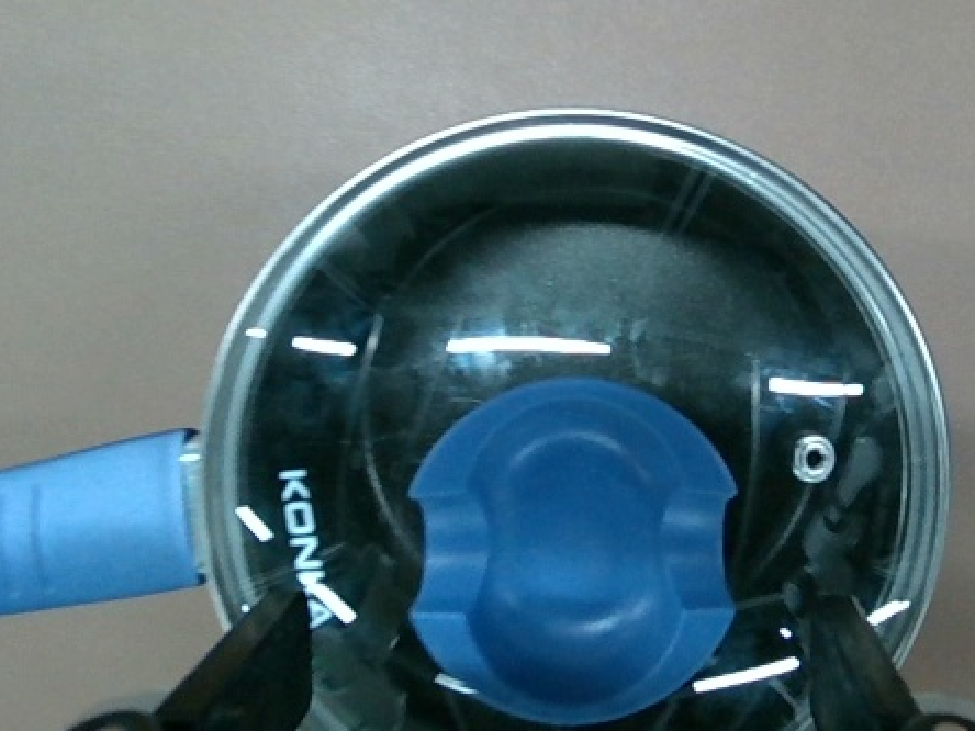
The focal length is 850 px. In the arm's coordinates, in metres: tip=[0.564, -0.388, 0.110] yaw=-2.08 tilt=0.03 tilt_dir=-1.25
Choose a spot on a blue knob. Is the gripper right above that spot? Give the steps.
Blue knob: at (574, 602)
Spot straight below the gripper: (563, 610)
Offset right in the picture: about 0.002 m
Offset up in the picture: about 0.006 m
Picture right, in the arm's axes = (cos(yaw), sin(yaw)) = (cos(-2.08), sin(-2.08)) = (-0.487, -0.873)
Picture up, in the arm's axes = (-sin(yaw), cos(yaw)) = (0.873, -0.487)
Move = offset right * picture right + offset up * picture up = 0.002 * (-0.487, -0.873) + 0.006 * (0.873, -0.487) = (0.004, -0.005) m
Target = tip + move = (0.564, -0.388) + (0.004, -0.005) = (0.568, -0.393) m
Distance to move = sqrt(0.004^2 + (-0.005)^2) = 0.006 m
Lined up (within 0.02 m)? 0.006 < 0.02, so yes
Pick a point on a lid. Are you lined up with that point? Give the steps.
Lid: at (594, 251)
Spot straight below the gripper: (563, 610)
Offset right in the picture: about 0.007 m
Offset up in the picture: about 0.068 m
Picture right, in the arm's axes = (cos(yaw), sin(yaw)) = (cos(-2.08), sin(-2.08)) = (-0.487, -0.873)
Picture up, in the arm's axes = (-sin(yaw), cos(yaw)) = (0.873, -0.487)
Move = offset right * picture right + offset up * picture up = 0.007 * (-0.487, -0.873) + 0.068 * (0.873, -0.487) = (0.056, -0.039) m
Target = tip + move = (0.564, -0.388) + (0.056, -0.039) = (0.620, -0.427) m
Distance to move = sqrt(0.056^2 + (-0.039)^2) = 0.068 m
Lined up (within 0.02 m)? 0.068 >= 0.02, so no
